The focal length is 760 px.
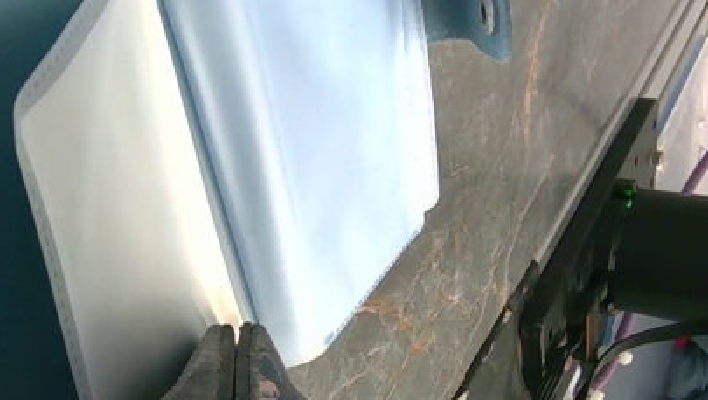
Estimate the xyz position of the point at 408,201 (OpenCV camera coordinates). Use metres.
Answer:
(0.013, 0.001, 0.192)

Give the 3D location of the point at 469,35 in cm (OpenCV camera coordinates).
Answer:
(2.7, -3.9, 19.1)

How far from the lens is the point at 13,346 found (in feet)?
0.332

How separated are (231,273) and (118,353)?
0.038 m

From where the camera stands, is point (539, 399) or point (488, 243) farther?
point (539, 399)

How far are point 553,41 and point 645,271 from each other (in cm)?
12.8

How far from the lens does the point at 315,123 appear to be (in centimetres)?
15.2

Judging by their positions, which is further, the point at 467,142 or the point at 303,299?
the point at 467,142

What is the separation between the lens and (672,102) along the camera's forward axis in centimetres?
54.3

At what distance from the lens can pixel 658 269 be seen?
1.213 feet

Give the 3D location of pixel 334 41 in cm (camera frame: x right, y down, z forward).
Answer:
(-0.4, -3.1, 15.3)

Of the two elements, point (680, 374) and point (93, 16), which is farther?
point (680, 374)

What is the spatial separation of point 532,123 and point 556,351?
109 millimetres

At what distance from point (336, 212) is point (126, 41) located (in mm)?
64

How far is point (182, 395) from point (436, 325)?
6.25 inches

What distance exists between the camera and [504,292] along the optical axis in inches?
11.97

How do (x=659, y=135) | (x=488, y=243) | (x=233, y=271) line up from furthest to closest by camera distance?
(x=659, y=135) → (x=488, y=243) → (x=233, y=271)

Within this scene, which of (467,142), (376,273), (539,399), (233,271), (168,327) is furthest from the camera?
(539,399)

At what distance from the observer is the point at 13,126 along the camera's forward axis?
98mm

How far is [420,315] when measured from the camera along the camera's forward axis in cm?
23.7

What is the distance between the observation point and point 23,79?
0.099 m

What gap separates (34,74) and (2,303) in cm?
3.2

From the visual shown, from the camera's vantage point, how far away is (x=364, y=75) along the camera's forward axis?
0.165 metres
